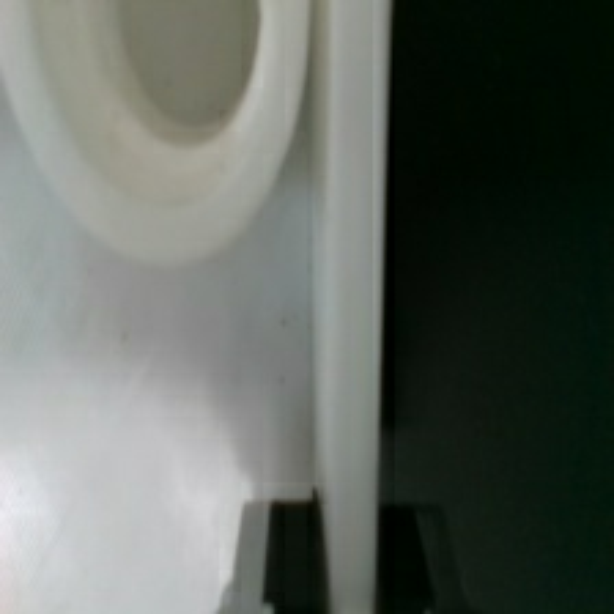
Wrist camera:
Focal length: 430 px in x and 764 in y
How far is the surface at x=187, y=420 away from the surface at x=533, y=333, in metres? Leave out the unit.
0.072
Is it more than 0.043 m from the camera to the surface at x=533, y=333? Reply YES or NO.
YES
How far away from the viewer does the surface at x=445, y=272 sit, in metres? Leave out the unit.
0.089
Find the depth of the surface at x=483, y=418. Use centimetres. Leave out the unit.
9.6
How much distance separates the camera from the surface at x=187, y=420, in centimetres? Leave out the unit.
7.6
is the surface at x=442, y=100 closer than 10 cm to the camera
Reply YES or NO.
YES
